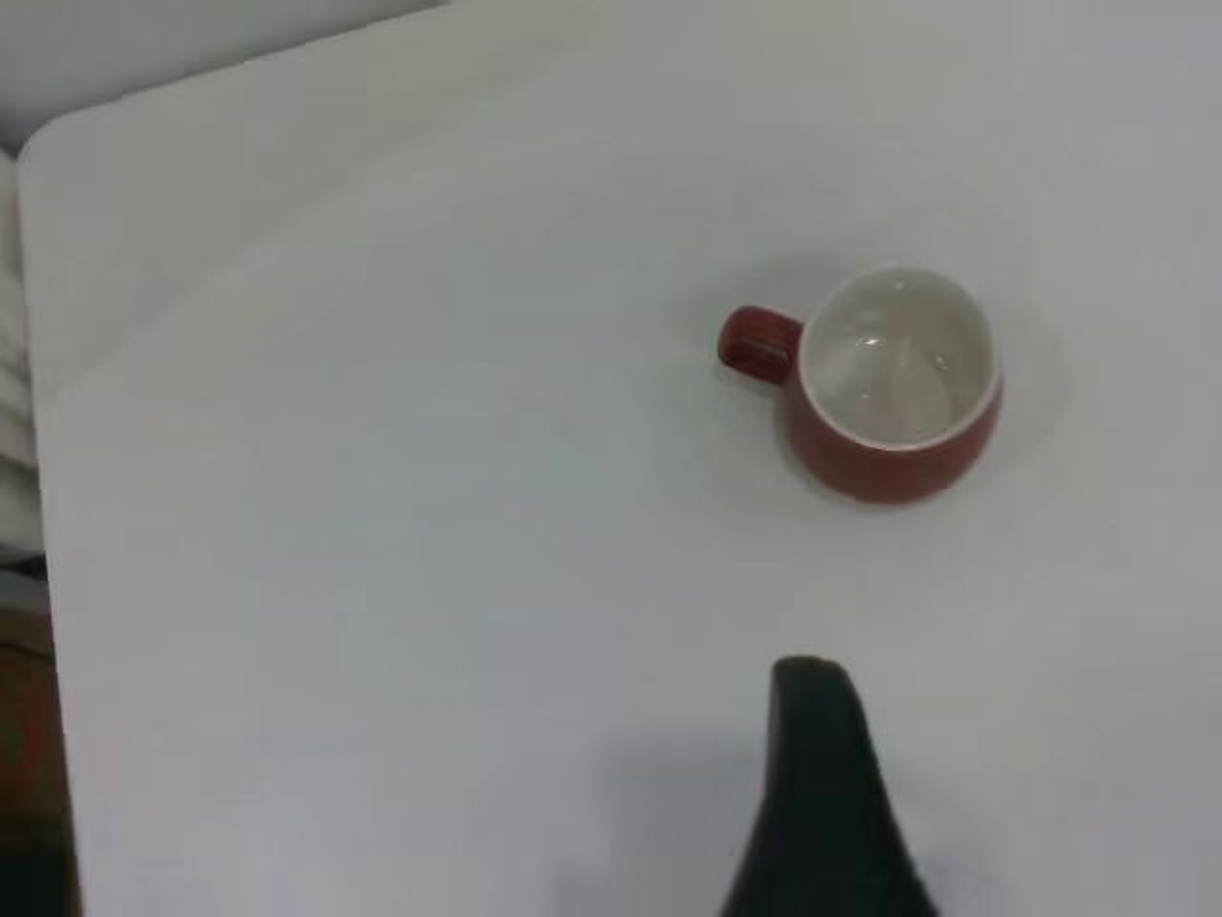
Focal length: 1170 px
<question>Estimate the small red handle at (757, 344)'s real width, not how big it looks in the image. Use centimeters. No need to be exact. Answer in a sentence.</question>
<answer>It's about 3 cm across.</answer>
<question>Quick check: width of the red cup at (888, 373)? Use centimeters. No need to be exact. Tell me briefly.</question>
<answer>Maybe 9 cm.</answer>
